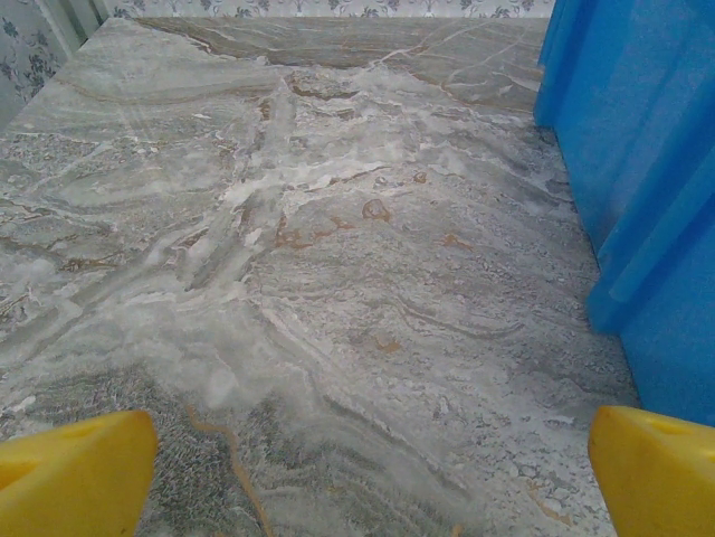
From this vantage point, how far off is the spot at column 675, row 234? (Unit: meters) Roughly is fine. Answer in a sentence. The camera's distance to the spot at column 675, row 234 comes out to 0.12 metres.
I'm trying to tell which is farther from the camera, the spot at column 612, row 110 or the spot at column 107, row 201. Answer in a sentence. Of the spot at column 612, row 110 and the spot at column 107, row 201, the camera is farther from the spot at column 107, row 201.
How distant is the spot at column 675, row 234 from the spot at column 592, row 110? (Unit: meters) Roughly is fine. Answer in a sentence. The straight-line distance between the spot at column 592, row 110 and the spot at column 675, row 234 is 0.10 metres.
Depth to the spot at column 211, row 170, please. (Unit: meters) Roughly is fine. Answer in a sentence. Measured from the camera, the spot at column 211, row 170 is 0.24 metres away.
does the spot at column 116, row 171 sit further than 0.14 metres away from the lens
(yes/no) yes
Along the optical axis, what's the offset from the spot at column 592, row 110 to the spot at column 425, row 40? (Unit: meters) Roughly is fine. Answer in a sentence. The difference in camera distance, the spot at column 425, row 40 minus the spot at column 592, row 110, is 0.13 metres.
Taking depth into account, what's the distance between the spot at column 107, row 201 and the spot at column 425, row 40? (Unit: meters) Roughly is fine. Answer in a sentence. As the crow flies, the spot at column 107, row 201 to the spot at column 425, row 40 is 0.25 metres.
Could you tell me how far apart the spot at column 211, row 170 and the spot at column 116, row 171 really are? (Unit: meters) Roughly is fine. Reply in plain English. Straight-line distance, the spot at column 211, row 170 to the spot at column 116, row 171: 0.05 metres.
